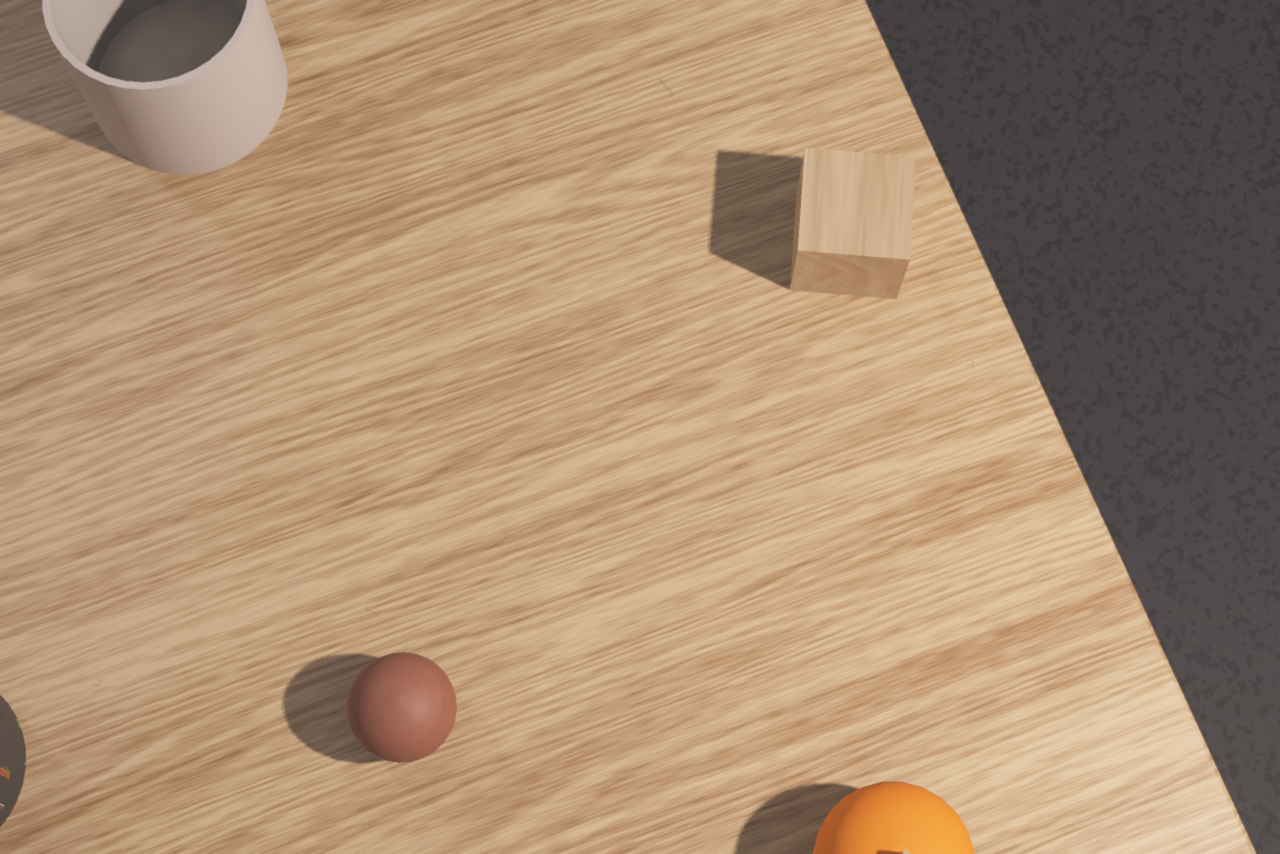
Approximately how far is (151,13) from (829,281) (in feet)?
1.046

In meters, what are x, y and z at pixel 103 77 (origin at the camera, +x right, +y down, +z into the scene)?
(-0.210, -0.137, 0.837)

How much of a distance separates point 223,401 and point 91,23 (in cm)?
17.2

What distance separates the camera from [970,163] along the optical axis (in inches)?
67.85

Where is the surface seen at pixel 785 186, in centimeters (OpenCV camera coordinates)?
(6.2, -10.3, 91.4)

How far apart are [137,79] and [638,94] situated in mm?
217

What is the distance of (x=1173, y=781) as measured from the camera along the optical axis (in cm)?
84.0

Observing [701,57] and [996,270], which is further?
[996,270]

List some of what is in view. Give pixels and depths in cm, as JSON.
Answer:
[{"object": "ball", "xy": [401, 707], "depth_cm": 80.5}]

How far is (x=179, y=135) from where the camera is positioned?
2.878ft

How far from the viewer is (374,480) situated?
87.5 centimetres

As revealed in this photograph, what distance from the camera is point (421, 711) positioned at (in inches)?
31.76

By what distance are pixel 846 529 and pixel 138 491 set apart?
0.950 ft

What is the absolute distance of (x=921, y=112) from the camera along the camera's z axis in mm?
1736

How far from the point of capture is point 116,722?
845 millimetres

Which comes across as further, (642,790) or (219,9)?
(219,9)

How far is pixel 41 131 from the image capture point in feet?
3.018

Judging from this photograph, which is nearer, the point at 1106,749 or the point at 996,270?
the point at 1106,749
